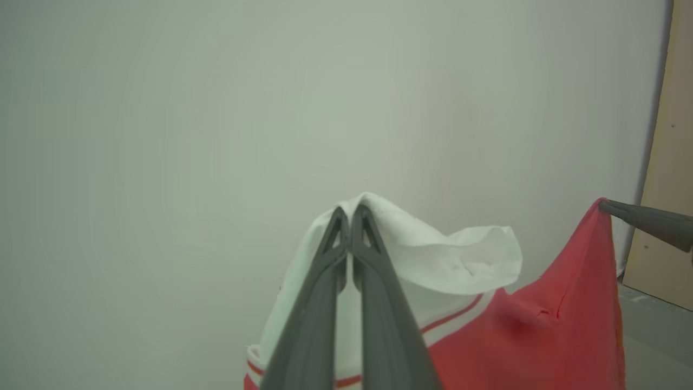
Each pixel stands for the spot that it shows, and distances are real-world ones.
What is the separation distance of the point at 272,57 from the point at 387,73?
202mm

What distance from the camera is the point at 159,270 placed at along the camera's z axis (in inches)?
14.80

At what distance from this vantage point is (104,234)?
0.339 meters

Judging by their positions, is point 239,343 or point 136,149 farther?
point 239,343

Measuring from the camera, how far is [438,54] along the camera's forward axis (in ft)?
1.658

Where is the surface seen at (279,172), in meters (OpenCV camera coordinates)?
(-0.111, -0.056, 0.429)

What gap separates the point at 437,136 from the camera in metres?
0.541

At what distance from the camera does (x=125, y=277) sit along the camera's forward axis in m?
0.357

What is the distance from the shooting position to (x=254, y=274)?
44.0cm

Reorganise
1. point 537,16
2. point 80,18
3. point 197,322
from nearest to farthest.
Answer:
point 80,18 → point 197,322 → point 537,16

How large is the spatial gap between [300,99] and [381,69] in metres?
0.161

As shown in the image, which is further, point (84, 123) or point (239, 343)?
point (239, 343)

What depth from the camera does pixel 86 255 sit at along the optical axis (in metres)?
0.333

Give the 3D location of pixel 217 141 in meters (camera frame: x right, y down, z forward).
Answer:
(-0.192, -0.096, 0.384)

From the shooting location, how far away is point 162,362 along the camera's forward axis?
1.295 feet

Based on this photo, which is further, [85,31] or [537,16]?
[537,16]

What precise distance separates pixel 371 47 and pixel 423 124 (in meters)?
0.172

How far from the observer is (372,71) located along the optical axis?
0.456 m

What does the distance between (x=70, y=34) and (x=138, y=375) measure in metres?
0.474

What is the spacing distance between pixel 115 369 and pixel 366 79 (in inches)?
23.74

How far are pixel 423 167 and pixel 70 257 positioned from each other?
581 millimetres

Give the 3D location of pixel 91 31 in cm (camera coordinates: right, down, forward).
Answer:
(-31.3, -21.4, 29.7)

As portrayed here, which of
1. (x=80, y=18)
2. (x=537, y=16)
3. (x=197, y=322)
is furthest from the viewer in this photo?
(x=537, y=16)
